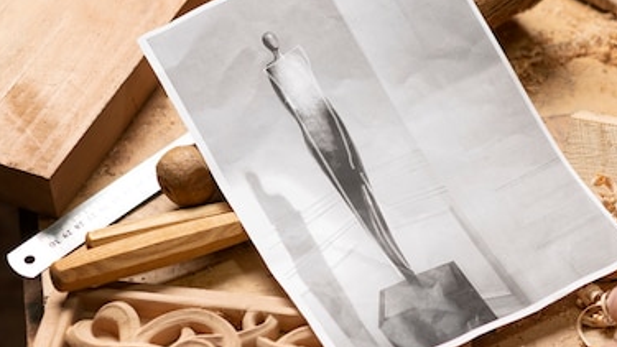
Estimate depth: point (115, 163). 120.6 centimetres.
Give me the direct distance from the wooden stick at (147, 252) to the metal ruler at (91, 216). 6.9 centimetres.
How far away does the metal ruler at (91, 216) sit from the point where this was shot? 116.7 centimetres.
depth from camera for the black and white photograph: 118.6 centimetres.
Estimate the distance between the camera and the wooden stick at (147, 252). 112.1 centimetres.
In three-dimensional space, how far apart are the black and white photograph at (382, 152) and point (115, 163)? 18.8 centimetres.
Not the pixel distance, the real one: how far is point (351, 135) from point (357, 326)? 14.5 centimetres.
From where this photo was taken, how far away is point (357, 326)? 111.6 centimetres.
